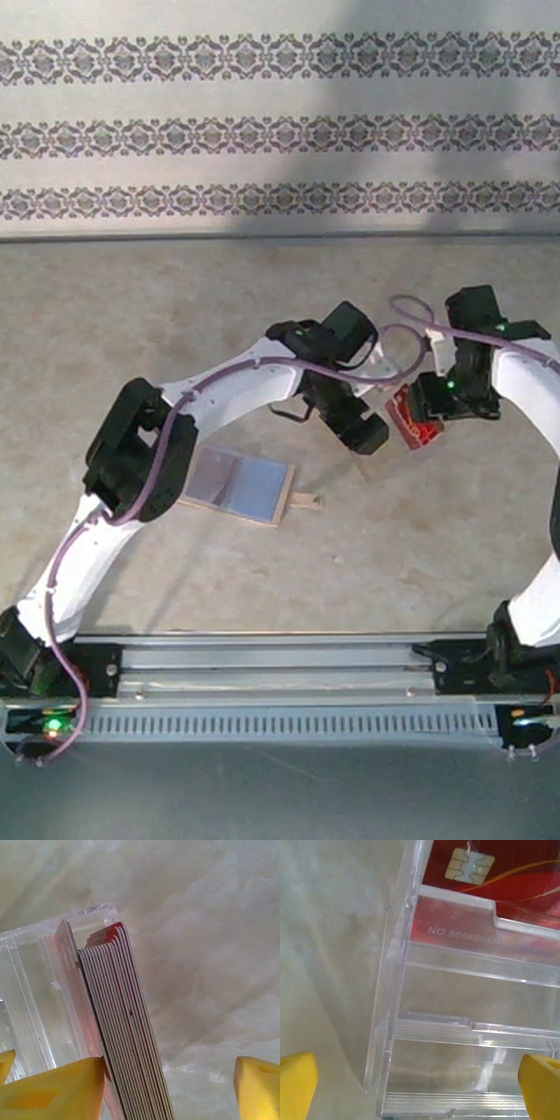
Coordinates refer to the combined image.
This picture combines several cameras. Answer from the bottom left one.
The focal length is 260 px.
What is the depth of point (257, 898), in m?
0.14
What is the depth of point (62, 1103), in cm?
6.2
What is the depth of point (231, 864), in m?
0.14
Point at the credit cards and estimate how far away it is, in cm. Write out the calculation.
Pixel: (125, 1029)
Endpoints: (100, 1036), (149, 1024)
Size in pixels = √((149 − 100)² + (1036 − 1024)²) = 50 px
Physical size ≈ 1.5 cm
Depth = focal length × physical size ÷ size in pixels = 260 × 1.5 ÷ 50 = 7.8 cm
